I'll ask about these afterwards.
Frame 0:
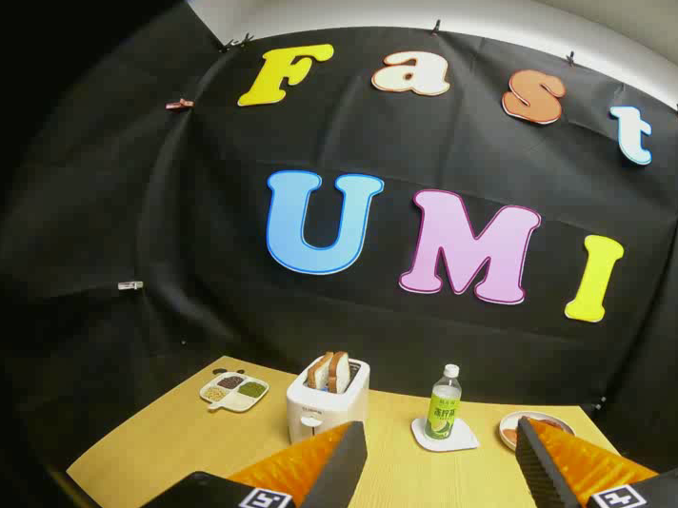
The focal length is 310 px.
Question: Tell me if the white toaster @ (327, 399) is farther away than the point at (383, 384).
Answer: nope

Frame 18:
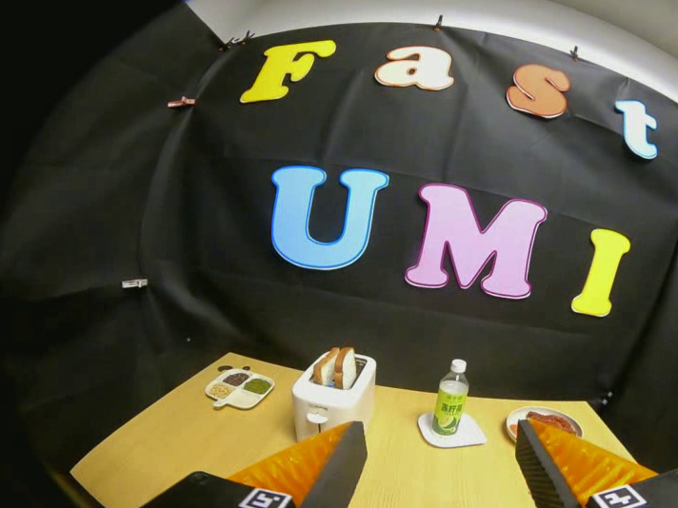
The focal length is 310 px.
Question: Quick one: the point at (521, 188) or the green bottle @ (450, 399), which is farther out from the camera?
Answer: the point at (521, 188)

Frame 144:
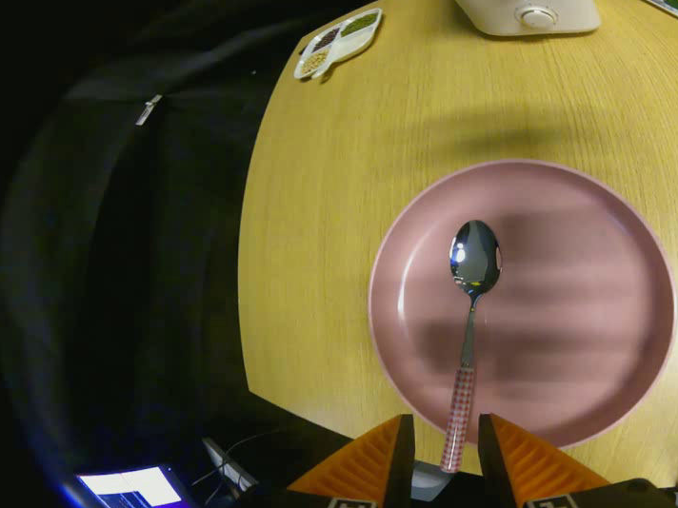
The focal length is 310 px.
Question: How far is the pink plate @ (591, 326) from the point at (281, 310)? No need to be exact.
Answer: 34 cm

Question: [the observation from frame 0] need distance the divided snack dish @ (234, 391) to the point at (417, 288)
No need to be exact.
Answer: 58 cm

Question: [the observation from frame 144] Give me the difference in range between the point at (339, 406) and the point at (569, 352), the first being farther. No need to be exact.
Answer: 16 cm

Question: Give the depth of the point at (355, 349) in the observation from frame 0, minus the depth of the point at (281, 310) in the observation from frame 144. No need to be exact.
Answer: 46 cm

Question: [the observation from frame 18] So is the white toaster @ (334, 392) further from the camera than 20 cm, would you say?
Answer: yep

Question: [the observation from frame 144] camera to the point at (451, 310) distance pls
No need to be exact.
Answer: 21 cm

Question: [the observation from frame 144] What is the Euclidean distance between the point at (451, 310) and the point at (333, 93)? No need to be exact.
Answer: 35 cm

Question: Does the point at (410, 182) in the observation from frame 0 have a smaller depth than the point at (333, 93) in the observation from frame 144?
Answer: nope

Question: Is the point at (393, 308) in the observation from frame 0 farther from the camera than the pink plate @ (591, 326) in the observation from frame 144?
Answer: yep

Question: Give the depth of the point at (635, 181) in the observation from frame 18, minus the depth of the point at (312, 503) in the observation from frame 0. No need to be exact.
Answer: 55 cm

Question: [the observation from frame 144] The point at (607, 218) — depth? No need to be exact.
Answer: 14 cm

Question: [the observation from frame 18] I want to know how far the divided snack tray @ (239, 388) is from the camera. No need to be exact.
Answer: 72 cm

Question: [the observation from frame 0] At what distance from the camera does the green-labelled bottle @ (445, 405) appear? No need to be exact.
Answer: 54 cm

